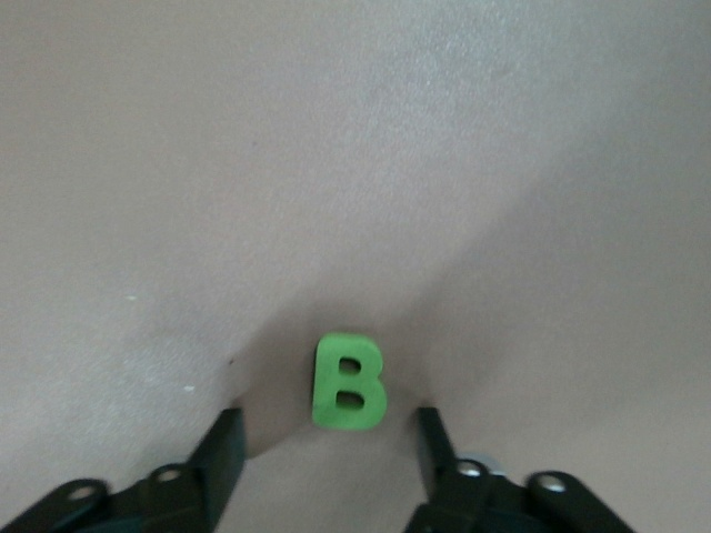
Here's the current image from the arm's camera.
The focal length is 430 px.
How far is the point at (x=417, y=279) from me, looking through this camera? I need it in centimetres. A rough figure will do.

approximately 15cm

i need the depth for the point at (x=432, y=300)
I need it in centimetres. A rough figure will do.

approximately 15cm

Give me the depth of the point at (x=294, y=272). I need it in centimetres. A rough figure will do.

approximately 15cm

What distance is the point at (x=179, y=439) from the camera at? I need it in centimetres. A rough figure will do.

approximately 16cm

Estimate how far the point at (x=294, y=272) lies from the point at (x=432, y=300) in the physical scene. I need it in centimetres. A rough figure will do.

approximately 5cm

